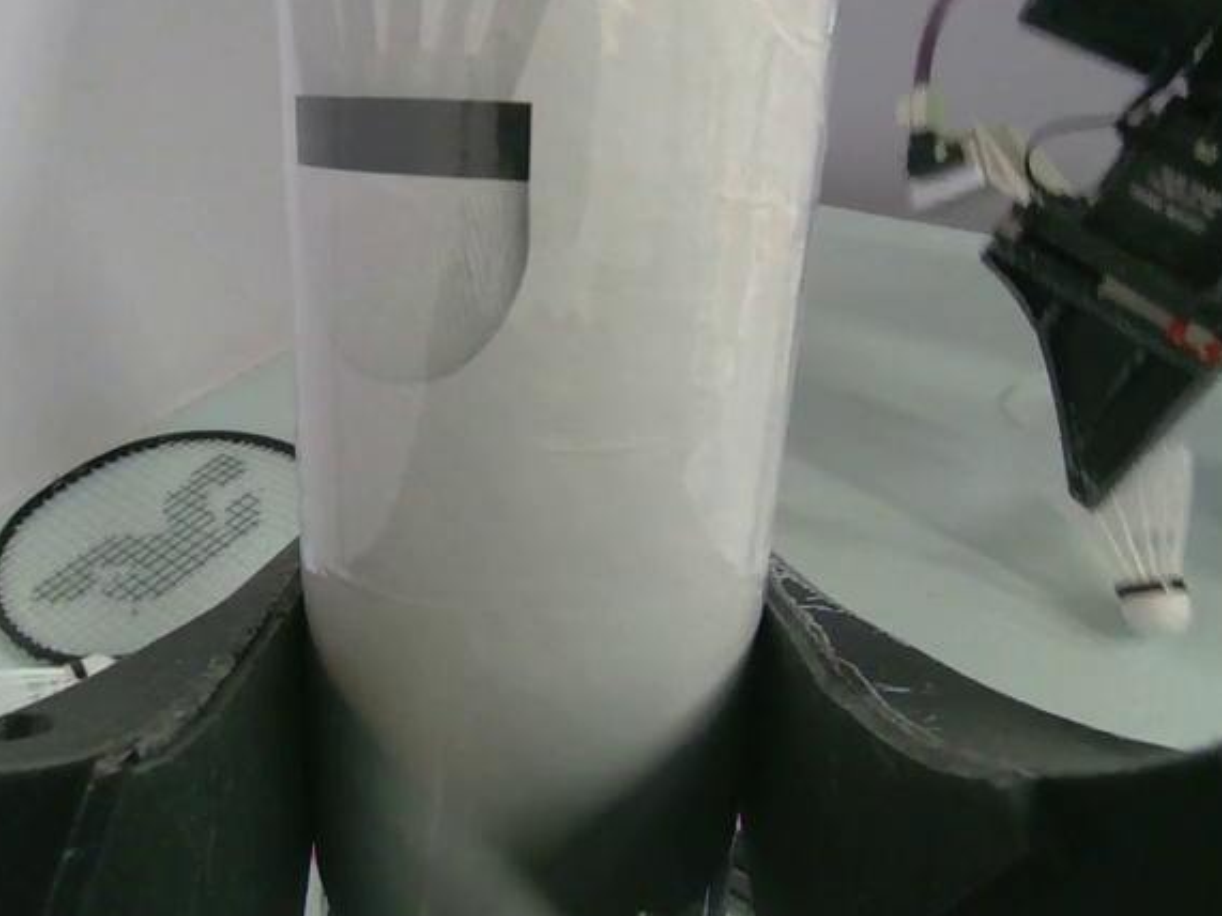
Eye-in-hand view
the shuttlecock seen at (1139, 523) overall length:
7.3 cm
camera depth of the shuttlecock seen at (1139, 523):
39.6 cm
